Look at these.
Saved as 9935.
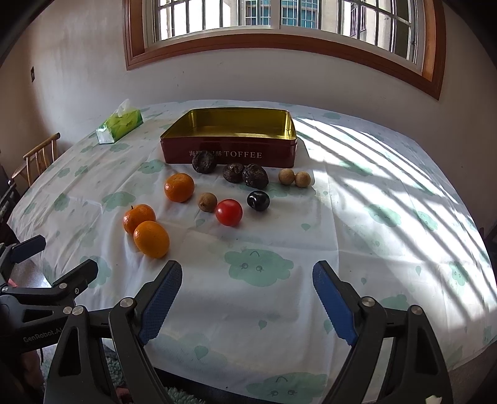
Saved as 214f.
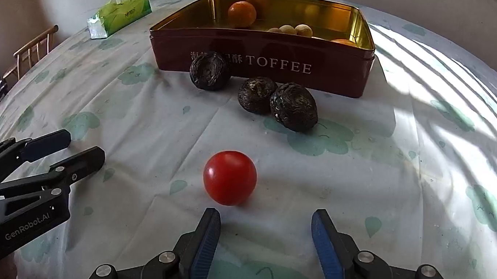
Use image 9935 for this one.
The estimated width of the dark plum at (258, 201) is 28 mm.
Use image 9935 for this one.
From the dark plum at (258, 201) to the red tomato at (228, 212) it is 41 mm.
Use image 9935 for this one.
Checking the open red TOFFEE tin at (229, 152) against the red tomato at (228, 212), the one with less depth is the red tomato.
